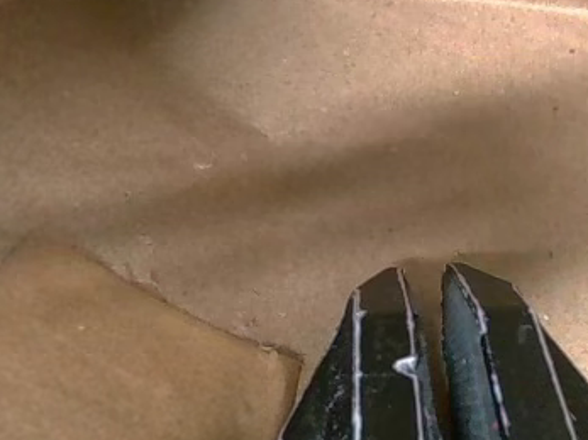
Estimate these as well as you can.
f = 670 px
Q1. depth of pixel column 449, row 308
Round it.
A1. Relative to the camera, pixel column 449, row 308 sits at a depth of 9 cm.

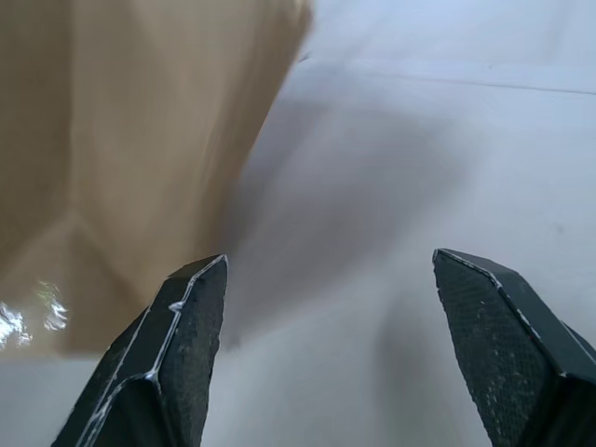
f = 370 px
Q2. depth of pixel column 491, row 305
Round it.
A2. Relative to the camera, pixel column 491, row 305 sits at a depth of 7 cm.

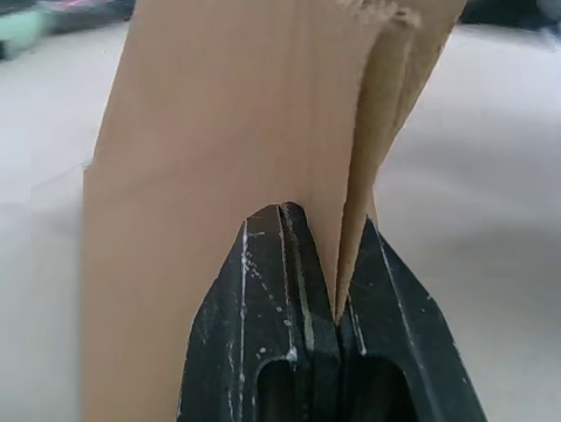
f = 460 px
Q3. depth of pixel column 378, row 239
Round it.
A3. Relative to the camera, pixel column 378, row 239 sits at a depth of 7 cm.

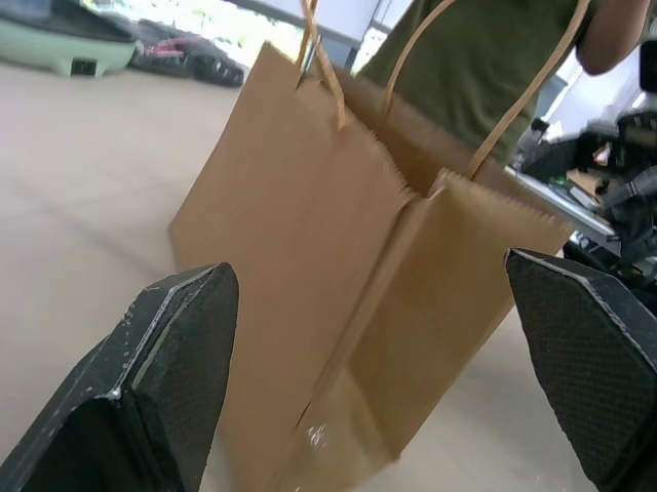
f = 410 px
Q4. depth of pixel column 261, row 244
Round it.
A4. Relative to the camera, pixel column 261, row 244 sits at a depth of 18 cm.

